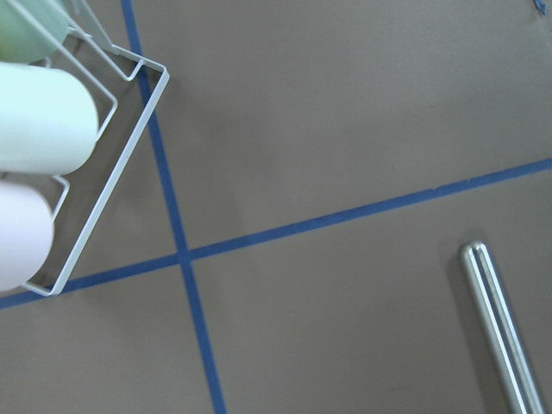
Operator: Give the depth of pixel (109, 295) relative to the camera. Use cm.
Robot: 34.3 cm
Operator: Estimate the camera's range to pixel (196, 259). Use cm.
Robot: 35.0 cm
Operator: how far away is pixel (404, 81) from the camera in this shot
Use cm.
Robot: 38.3 cm
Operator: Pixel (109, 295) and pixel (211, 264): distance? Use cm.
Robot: 9.0 cm
